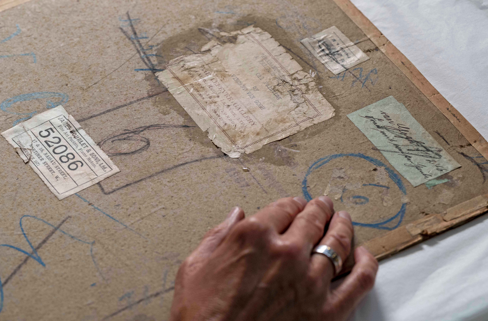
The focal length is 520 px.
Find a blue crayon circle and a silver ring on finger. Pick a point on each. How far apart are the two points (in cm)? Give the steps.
Blue crayon circle: pixel (365, 199), depth ≈ 36.3 cm
Silver ring on finger: pixel (330, 256), depth ≈ 32.3 cm
Difference across the image ≈ 4.4 cm
Depth difference = 36.3 - 32.3 = 4.0 cm
Distance = √(difference across the image² + depth difference²) = √(4.4² + 4.0²) = 5.9 cm
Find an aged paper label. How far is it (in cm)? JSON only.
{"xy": [245, 92], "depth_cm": 40.8}
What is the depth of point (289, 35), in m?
0.444
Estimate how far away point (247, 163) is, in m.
0.378
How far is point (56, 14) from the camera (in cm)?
46.0
